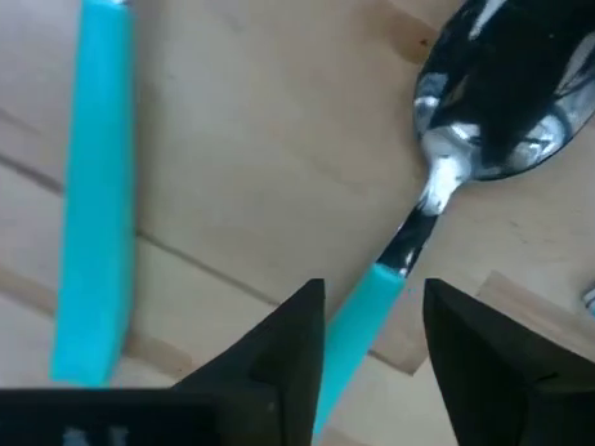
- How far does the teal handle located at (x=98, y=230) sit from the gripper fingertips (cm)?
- 7.6 centimetres
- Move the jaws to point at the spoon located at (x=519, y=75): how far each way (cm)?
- 2.7 centimetres right, then 5.5 centimetres up
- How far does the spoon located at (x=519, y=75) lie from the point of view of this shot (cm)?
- 8.8 centimetres
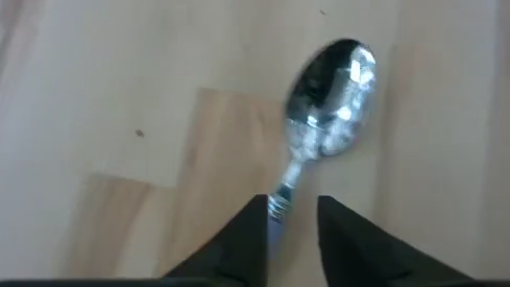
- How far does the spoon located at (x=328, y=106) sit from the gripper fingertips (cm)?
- 4.6 centimetres
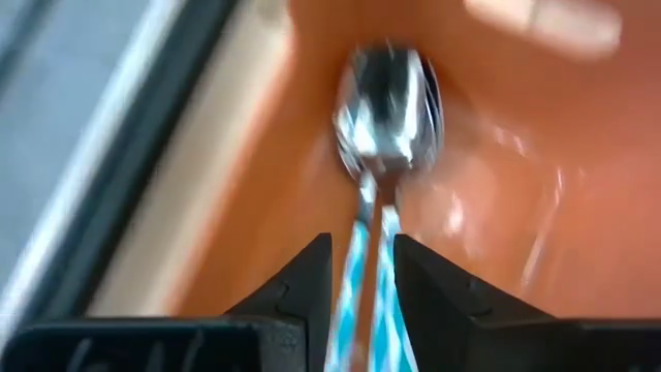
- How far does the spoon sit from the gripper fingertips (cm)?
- 5.8 centimetres
